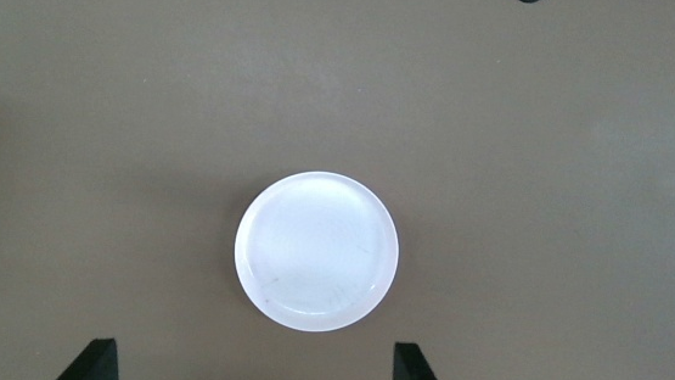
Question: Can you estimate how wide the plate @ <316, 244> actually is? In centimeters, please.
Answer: 18.5 cm

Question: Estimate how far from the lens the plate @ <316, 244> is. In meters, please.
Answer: 0.542 m

